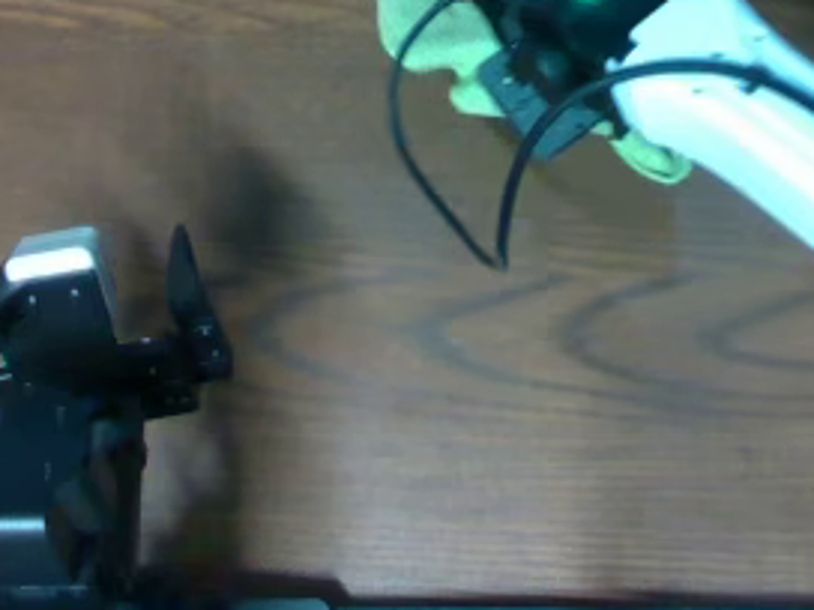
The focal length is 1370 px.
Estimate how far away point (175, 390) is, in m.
0.722
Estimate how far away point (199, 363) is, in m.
0.743
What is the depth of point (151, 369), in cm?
70.4
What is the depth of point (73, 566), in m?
0.598
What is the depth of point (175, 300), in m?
0.711
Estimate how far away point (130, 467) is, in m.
0.672
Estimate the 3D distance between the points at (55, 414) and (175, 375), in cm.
11.8
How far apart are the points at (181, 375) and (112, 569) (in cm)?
10.8
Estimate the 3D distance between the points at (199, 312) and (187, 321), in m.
0.010
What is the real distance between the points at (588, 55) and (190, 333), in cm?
29.8
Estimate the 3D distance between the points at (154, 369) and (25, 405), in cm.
11.0
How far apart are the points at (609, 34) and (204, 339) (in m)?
0.307
